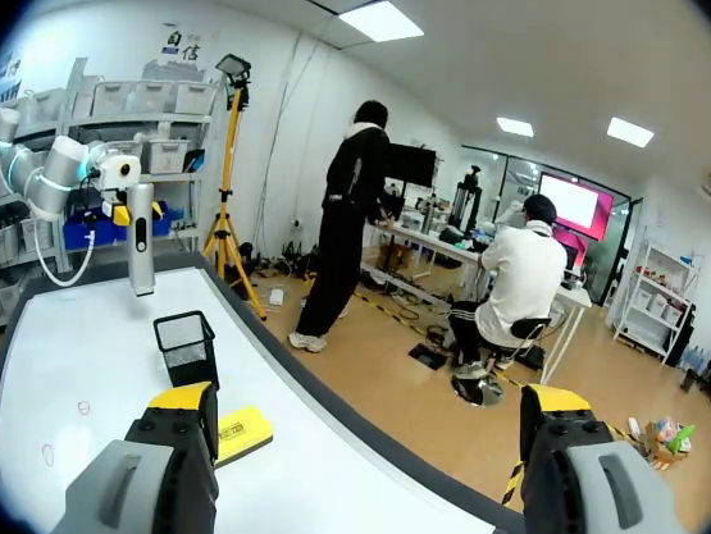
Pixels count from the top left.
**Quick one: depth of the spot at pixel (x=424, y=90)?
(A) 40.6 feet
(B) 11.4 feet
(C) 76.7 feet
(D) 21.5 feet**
B

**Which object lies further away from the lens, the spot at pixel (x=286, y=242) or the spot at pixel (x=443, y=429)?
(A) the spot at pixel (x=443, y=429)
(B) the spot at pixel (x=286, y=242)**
B

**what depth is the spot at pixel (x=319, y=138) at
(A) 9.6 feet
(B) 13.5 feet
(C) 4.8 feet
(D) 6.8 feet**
A

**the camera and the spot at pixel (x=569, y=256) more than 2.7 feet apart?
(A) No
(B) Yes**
B

